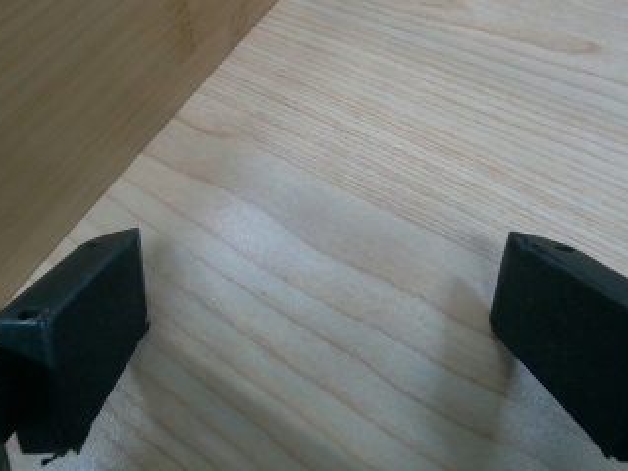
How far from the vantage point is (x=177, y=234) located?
0.108 metres

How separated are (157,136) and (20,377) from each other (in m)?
0.083

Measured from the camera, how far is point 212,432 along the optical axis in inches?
3.45

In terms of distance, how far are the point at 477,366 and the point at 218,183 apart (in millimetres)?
78

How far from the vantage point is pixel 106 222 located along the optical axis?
0.108m

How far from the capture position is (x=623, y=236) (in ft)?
0.384

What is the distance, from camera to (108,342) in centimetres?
7.2

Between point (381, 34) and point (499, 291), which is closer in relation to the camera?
point (499, 291)

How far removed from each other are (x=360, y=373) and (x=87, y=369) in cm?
5.6

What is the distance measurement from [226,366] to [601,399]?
68 millimetres

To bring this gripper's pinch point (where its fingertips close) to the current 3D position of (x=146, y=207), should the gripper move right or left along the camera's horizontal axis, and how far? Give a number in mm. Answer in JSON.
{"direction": "left", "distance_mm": 44}

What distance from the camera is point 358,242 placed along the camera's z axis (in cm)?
11.1

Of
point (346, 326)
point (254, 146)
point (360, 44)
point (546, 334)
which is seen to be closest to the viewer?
point (546, 334)

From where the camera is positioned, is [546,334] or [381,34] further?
[381,34]

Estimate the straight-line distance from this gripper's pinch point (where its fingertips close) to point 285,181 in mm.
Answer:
23

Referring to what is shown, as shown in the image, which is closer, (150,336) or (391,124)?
(150,336)

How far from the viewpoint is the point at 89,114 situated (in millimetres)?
96

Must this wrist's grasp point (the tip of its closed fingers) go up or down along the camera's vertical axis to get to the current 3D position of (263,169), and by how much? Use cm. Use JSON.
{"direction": "up", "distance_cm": 2.5}

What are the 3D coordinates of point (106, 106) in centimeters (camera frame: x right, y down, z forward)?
(-5.1, -3.1, 10.0)

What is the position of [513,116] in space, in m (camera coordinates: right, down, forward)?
(0.060, -0.036, 0.134)

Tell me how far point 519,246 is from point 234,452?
70 mm

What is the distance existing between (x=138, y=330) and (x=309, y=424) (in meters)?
0.042

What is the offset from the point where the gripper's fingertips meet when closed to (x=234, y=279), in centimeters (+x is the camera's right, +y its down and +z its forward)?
(-1.8, 0.4, -0.9)

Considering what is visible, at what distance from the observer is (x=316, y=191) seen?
0.117 metres

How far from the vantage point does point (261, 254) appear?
108mm

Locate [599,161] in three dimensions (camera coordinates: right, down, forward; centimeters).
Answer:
(8.1, -2.1, 12.8)

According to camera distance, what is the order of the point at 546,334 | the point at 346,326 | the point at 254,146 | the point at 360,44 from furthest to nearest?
the point at 360,44
the point at 254,146
the point at 346,326
the point at 546,334
